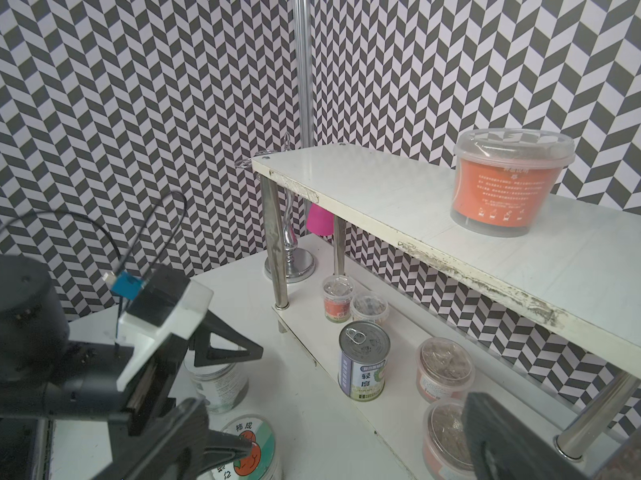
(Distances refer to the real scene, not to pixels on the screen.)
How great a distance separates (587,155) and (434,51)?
0.960 feet

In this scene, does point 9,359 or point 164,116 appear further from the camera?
point 164,116

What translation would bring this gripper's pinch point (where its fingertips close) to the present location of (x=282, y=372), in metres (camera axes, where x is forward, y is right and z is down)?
(0.401, -0.071, 0.180)

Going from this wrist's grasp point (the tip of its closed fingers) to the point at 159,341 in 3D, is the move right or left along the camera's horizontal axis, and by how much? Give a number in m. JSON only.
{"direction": "left", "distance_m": 0.117}

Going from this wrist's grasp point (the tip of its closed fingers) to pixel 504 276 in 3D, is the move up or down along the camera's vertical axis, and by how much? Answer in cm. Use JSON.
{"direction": "up", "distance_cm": 3.3}

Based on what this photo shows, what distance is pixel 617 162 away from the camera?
0.35 meters

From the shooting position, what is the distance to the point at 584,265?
0.601ft

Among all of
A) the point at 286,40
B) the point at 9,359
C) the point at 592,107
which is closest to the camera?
the point at 9,359

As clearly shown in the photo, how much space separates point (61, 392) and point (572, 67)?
64.0 centimetres

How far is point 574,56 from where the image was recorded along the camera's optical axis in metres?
0.36

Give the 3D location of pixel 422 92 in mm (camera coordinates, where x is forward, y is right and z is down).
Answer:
(535, 199, -268)

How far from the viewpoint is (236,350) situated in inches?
11.79

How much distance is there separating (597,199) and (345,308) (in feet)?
1.30

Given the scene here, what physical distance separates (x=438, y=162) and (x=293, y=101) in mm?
477

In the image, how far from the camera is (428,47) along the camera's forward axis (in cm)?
50.5

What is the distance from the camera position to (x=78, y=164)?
560 millimetres

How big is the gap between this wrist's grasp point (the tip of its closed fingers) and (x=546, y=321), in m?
0.14

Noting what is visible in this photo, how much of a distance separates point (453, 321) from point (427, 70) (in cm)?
48.3

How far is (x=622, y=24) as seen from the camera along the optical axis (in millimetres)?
320

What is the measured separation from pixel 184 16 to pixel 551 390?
0.99 metres

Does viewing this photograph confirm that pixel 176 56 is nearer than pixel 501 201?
No

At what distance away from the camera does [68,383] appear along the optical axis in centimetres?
20.0

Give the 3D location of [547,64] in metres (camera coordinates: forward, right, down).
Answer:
(0.381, 0.314, -0.227)

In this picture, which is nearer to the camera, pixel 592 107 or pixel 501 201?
pixel 501 201

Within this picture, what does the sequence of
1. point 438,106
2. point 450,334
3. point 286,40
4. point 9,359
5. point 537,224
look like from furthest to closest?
point 286,40 > point 450,334 > point 438,106 > point 537,224 > point 9,359

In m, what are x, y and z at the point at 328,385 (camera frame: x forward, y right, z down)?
(0.473, 0.016, 0.246)

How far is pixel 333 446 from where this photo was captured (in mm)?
393
